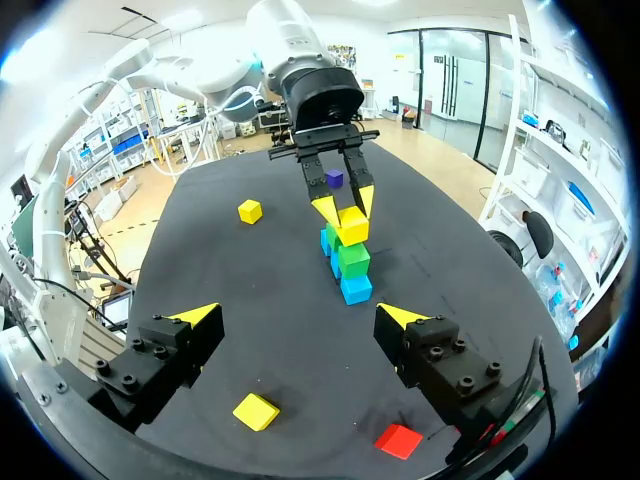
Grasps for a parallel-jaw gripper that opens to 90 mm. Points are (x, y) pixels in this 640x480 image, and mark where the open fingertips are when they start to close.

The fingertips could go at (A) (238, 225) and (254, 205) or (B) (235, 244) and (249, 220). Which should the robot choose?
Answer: A

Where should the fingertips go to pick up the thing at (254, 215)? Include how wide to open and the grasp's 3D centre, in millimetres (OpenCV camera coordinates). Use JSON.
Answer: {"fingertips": [[235, 222], [268, 213]], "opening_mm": 65, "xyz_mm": [-101, -28, 382]}

